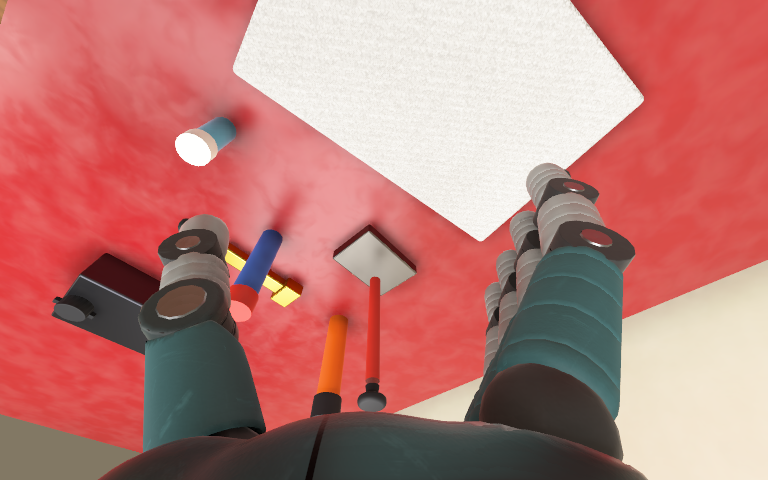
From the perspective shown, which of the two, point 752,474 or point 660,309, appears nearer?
point 752,474

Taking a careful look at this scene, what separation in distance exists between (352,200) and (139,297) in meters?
0.330

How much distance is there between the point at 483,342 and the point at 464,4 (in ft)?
1.633

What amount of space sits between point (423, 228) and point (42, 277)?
1.863 feet

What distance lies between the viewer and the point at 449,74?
0.911ft

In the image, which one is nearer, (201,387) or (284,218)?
(201,387)

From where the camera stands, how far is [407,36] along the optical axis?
26.0 centimetres

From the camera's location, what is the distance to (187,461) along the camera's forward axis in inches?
1.57

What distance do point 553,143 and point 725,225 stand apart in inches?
11.62

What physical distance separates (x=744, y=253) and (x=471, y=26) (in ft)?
1.672

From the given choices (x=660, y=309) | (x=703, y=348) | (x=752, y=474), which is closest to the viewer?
(x=752, y=474)

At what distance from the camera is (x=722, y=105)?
306mm

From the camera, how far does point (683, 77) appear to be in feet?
0.954

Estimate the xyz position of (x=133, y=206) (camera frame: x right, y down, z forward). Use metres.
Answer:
(-0.314, -0.042, 0.373)

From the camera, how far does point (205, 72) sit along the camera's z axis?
0.939ft

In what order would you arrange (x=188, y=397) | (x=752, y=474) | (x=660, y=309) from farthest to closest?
1. (x=660, y=309)
2. (x=752, y=474)
3. (x=188, y=397)

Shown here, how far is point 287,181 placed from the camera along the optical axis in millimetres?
354

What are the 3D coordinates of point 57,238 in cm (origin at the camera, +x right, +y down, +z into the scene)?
(-44.0, -0.2, 40.1)

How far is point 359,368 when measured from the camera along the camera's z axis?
1.944 ft

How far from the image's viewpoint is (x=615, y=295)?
61 millimetres

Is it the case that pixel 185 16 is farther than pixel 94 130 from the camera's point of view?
No

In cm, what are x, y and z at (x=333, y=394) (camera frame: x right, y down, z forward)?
(-6.6, 20.2, 39.0)

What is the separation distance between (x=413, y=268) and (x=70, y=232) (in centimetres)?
46.1
